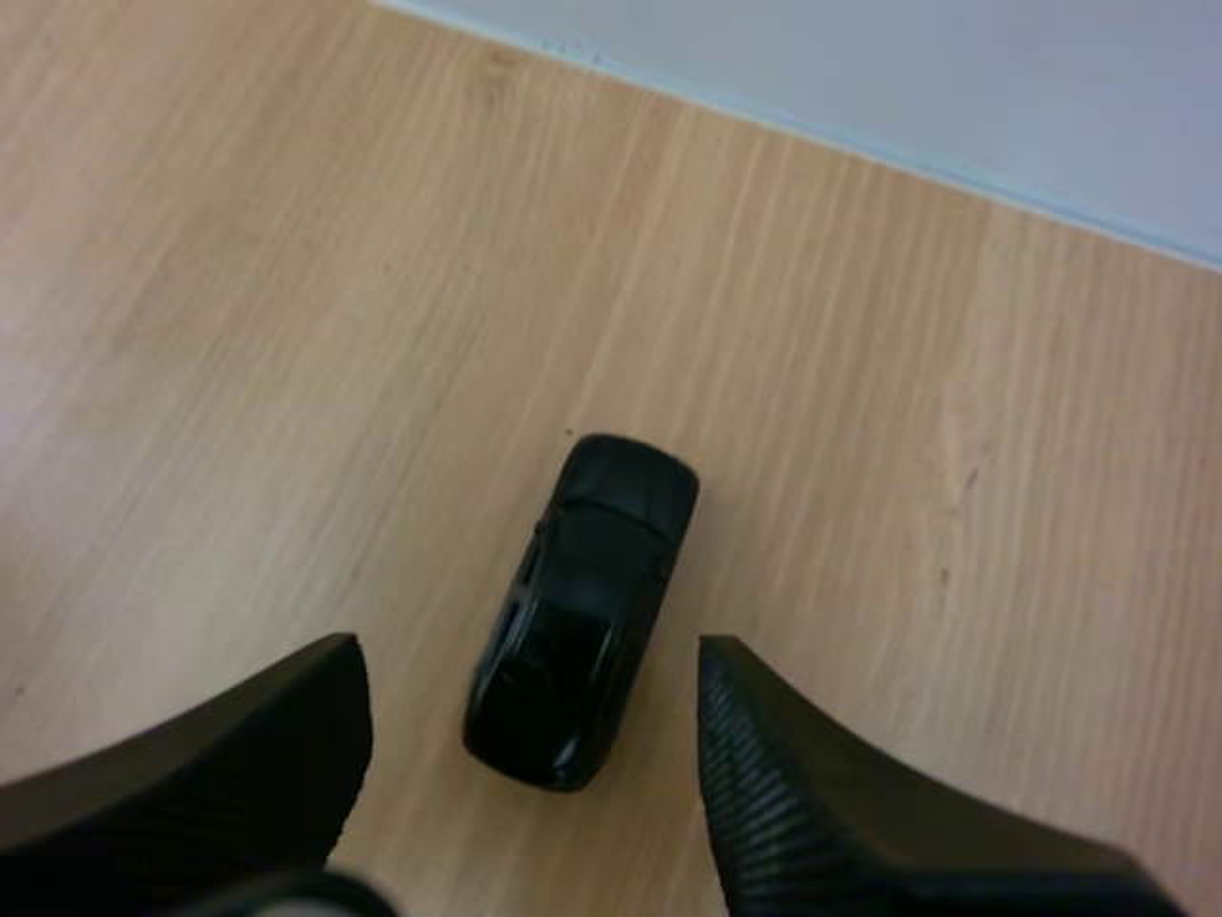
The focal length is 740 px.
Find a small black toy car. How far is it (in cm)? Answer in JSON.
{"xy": [583, 612], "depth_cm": 13.3}
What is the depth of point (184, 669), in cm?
14.9
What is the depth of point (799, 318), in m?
0.171
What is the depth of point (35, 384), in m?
0.165
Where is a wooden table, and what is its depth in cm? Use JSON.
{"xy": [230, 287], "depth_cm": 17.2}
